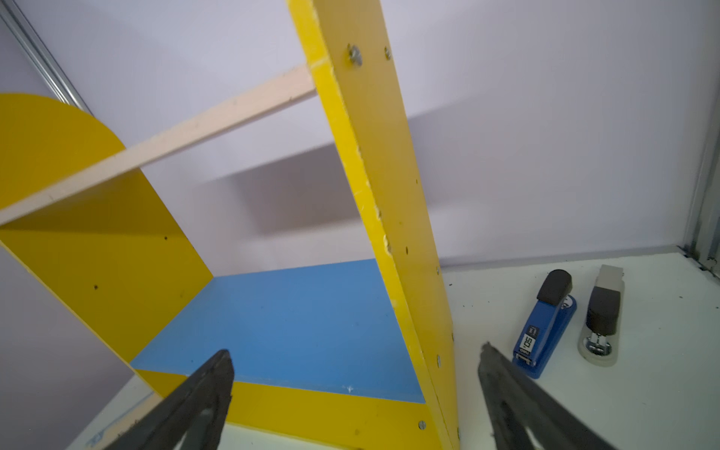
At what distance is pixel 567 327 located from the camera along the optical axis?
1.212ft

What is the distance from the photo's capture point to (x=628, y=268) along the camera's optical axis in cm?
41.3

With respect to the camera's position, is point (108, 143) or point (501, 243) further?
point (501, 243)

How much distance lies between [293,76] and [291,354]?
305 millimetres

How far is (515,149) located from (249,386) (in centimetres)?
62.6

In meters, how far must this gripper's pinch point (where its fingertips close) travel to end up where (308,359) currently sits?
0.24

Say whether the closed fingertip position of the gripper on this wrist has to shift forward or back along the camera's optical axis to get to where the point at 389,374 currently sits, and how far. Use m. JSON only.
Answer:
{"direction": "forward", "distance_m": 0.160}

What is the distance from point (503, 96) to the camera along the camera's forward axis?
1.347ft

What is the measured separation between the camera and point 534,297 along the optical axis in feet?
1.40

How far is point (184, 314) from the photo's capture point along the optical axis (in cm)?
48.3

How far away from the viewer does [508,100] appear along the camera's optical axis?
41.1 centimetres

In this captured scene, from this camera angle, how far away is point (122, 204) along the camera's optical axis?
1.412 feet

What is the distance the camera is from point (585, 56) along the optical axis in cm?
36.1

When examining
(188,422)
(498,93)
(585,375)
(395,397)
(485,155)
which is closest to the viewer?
(188,422)

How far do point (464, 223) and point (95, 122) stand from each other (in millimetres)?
688

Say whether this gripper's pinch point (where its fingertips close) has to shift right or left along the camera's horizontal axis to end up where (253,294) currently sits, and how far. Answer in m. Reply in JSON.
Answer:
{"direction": "left", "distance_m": 0.183}

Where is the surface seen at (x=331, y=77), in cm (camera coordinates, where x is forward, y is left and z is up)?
(11.7, 1.0, 6.1)

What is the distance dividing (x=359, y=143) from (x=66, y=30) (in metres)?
0.88

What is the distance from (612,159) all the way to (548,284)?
8.82 inches

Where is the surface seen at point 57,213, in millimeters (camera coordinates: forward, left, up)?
(361, 424, 7)

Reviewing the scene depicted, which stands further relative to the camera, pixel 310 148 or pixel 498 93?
pixel 310 148

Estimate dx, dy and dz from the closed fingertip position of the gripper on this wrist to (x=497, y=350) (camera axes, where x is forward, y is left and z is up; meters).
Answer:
(-0.008, -0.050, 0.008)

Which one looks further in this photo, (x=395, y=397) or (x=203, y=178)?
(x=203, y=178)

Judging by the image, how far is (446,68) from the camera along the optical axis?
0.41 metres

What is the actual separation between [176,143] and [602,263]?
2.028 feet

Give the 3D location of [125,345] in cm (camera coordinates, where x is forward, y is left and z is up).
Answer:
(41.2, 37.1, -19.2)

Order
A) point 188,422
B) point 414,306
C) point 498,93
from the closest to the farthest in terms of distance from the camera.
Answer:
point 188,422 < point 414,306 < point 498,93
